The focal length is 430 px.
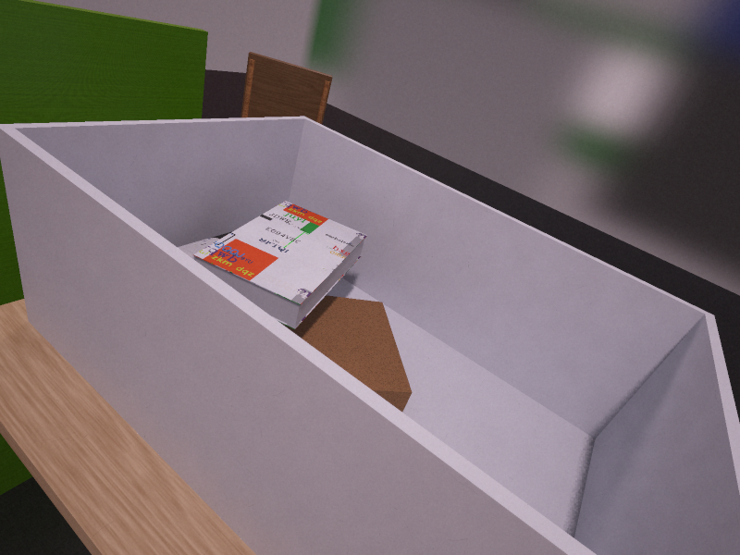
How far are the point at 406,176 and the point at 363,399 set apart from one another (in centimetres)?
43.3

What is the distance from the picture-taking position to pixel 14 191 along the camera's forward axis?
38.6cm

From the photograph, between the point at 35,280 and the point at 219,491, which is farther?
the point at 35,280

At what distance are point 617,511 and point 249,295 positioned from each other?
407mm

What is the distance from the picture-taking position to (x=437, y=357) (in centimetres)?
62.3

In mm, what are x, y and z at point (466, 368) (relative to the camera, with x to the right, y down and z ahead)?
(140, 132, 621)

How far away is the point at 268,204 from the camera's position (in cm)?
70.1

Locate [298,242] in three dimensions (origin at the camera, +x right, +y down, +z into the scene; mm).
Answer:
(-90, -43, 537)

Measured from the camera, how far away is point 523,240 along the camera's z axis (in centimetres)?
54.4

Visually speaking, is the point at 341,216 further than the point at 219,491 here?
Yes

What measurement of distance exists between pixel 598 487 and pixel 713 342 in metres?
0.191

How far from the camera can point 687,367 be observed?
0.423 meters

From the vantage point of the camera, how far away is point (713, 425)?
317 millimetres

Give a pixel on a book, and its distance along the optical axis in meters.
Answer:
(284,260), 0.498 meters

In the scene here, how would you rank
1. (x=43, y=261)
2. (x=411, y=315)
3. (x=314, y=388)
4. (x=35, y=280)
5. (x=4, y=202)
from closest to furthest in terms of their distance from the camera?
(x=314, y=388)
(x=43, y=261)
(x=35, y=280)
(x=411, y=315)
(x=4, y=202)

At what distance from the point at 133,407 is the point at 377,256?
39.2 cm

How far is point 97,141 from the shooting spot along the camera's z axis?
1.415 ft

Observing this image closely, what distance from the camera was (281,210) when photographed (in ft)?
1.952
